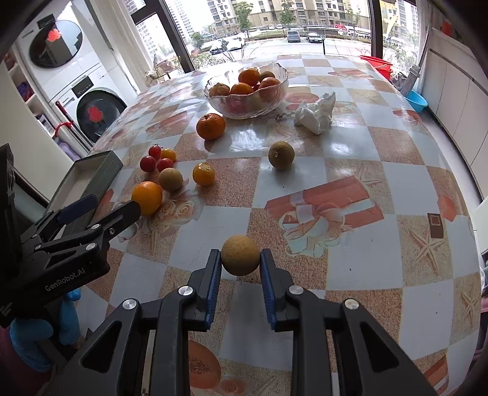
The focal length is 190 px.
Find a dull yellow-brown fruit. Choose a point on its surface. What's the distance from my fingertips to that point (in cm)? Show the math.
Where the fingertips would meet: pixel (240, 259), depth ≈ 12.9 cm
Dull yellow-brown fruit: pixel (239, 253), depth ≈ 10.8 cm
Forward = object depth - fingertip depth = 10.8 - 12.9 = -2.1 cm
Right of the fingertips ≈ -0.1 cm
Down from the fingertips ≈ -1.0 cm
Distance = √(forward² + right² + down²) = √((-2.1)² + (-0.1)² + (-1.0)²) = 2.3 cm
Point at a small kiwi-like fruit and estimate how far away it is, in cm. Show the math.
Pixel: (280, 154)
Opposite edges: (269, 149), (292, 161)
Size in the image = √((292 - 269)² + (161 - 149)²) = 26 px
Real size ≈ 2.4 cm
Depth = focal length × real size / size in the image = 190 × 2.4 / 26 = 17.5 cm
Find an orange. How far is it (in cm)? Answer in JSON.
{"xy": [148, 194], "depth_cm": 17.4}
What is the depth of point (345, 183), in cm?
15.0
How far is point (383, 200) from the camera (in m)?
0.130
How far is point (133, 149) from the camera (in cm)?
29.3
